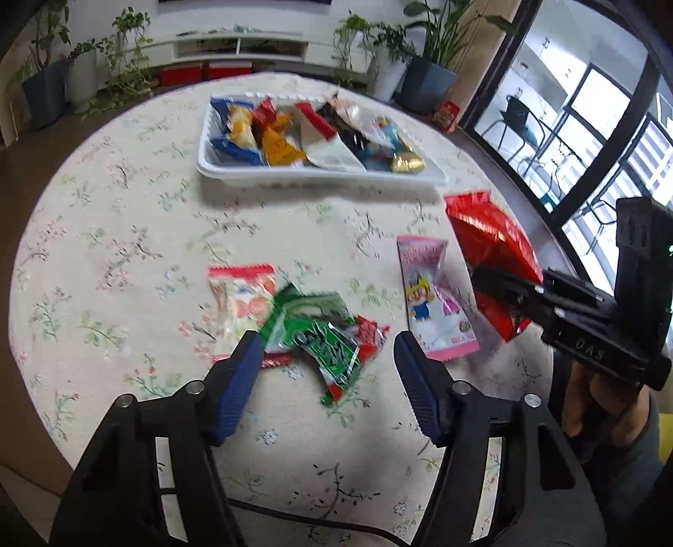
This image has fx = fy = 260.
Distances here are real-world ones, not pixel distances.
The straight-line distance between the point at (505, 129) and the point at (425, 171) is 287 centimetres.
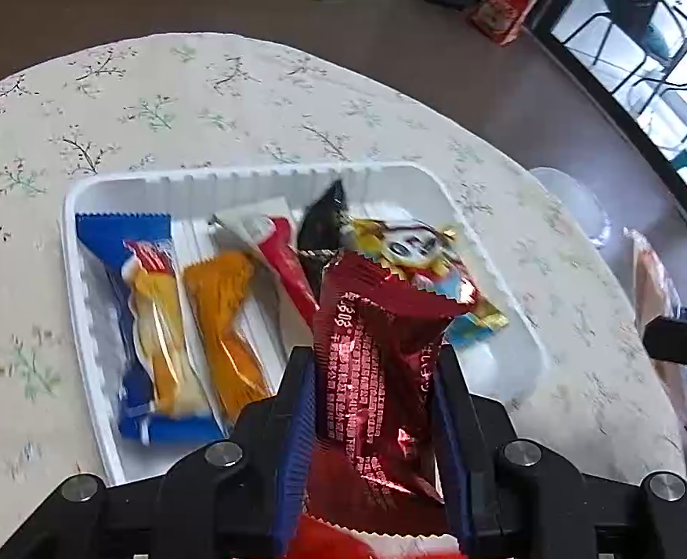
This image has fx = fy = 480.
The straight-line distance between the point at (2, 186) and the point at (40, 71) is 14 centimetres.
